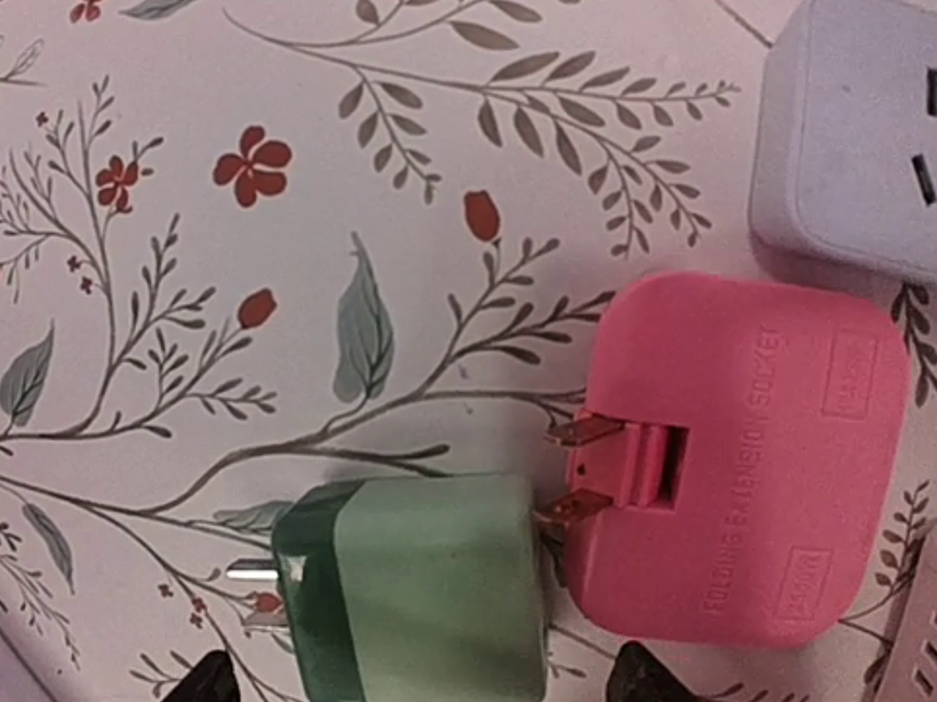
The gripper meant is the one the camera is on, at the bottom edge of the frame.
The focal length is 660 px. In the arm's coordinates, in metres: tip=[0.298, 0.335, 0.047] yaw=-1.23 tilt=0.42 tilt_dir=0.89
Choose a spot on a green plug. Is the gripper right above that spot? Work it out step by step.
Green plug: at (412, 619)
Where the gripper would land: (434, 652)
Error right in the image: about -0.003 m
Error up in the image: about 0.006 m
Image right, in the arm's axes = (cos(yaw), sin(yaw)) = (cos(-1.23), sin(-1.23)) = (0.334, -0.942)
Image up, in the arm's axes = (-sin(yaw), cos(yaw)) = (0.942, 0.334)
Move = error right * image right + error up * image up = -0.003 * (0.334, -0.942) + 0.006 * (0.942, 0.334) = (0.005, 0.005) m
Goal = tip + move = (0.298, 0.335) + (0.005, 0.005) = (0.303, 0.340) m
Distance to move = sqrt(0.005^2 + 0.005^2) = 0.007 m
Lined up (within 0.02 m)? 0.007 < 0.02, so yes
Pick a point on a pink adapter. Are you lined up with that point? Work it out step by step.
Pink adapter: at (742, 464)
Where the gripper would land: (434, 652)
Error right in the image: about 0.049 m
Error up in the image: about 0.031 m
Image right, in the arm's axes = (cos(yaw), sin(yaw)) = (cos(-1.23), sin(-1.23)) = (0.334, -0.942)
Image up, in the arm's axes = (-sin(yaw), cos(yaw)) = (0.942, 0.334)
Move = error right * image right + error up * image up = 0.049 * (0.334, -0.942) + 0.031 * (0.942, 0.334) = (0.046, -0.036) m
Goal = tip + move = (0.298, 0.335) + (0.046, -0.036) = (0.344, 0.299) m
Distance to move = sqrt(0.046^2 + (-0.036)^2) = 0.058 m
Lined up (within 0.02 m)? 0.058 >= 0.02, so no
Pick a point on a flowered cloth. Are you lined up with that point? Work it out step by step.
Flowered cloth: at (373, 115)
Where the gripper would land: (434, 652)
Error right in the image: about -0.015 m
Error up in the image: about 0.095 m
Image right, in the arm's axes = (cos(yaw), sin(yaw)) = (cos(-1.23), sin(-1.23)) = (0.334, -0.942)
Image up, in the arm's axes = (-sin(yaw), cos(yaw)) = (0.942, 0.334)
Move = error right * image right + error up * image up = -0.015 * (0.334, -0.942) + 0.095 * (0.942, 0.334) = (0.084, 0.046) m
Goal = tip + move = (0.298, 0.335) + (0.084, 0.046) = (0.382, 0.381) m
Distance to move = sqrt(0.084^2 + 0.046^2) = 0.096 m
Lined up (within 0.02 m)? 0.096 >= 0.02, so no
